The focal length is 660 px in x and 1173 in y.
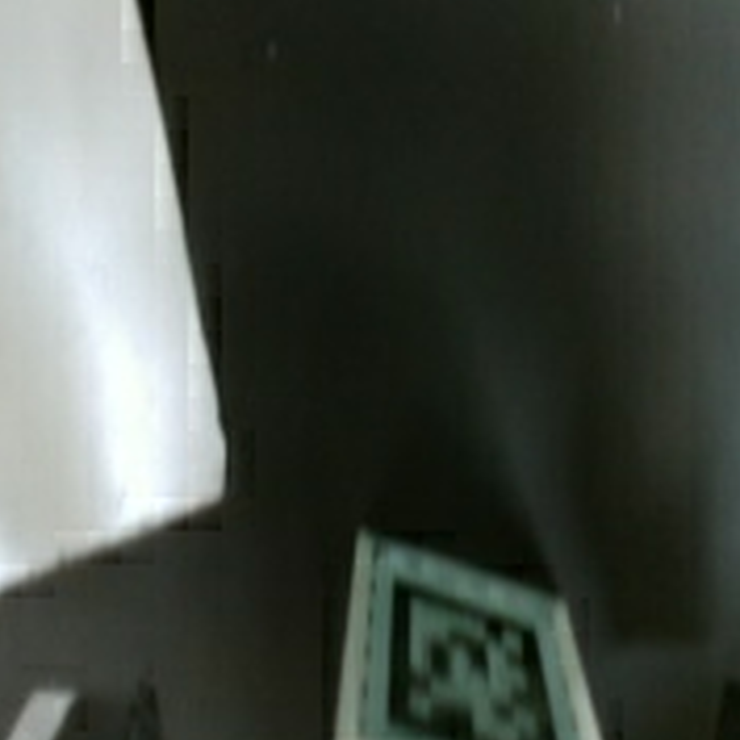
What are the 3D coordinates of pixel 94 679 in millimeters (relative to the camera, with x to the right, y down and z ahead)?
(-41, 26, 101)

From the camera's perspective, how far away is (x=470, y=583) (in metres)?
0.092

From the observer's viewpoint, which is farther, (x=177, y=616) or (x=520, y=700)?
(x=177, y=616)

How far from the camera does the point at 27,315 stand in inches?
3.68

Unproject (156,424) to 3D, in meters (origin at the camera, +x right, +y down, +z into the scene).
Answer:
(-0.030, 0.004, 0.094)

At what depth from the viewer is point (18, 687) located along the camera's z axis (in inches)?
4.01

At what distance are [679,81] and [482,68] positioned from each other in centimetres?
2.5

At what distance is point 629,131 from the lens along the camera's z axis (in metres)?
0.084

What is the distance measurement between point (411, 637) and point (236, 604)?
2.9 cm

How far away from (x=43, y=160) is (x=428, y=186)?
0.051 metres

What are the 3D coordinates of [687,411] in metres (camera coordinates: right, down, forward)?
(0.043, 0.003, 0.089)

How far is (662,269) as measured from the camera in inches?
3.41

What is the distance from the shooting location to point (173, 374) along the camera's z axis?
93 mm

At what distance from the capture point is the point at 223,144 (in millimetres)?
88

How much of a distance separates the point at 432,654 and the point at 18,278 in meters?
0.063

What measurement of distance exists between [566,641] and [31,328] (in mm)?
77

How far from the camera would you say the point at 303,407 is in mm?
93

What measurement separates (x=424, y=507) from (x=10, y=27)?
0.065 metres

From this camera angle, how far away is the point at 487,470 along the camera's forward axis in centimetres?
9.2
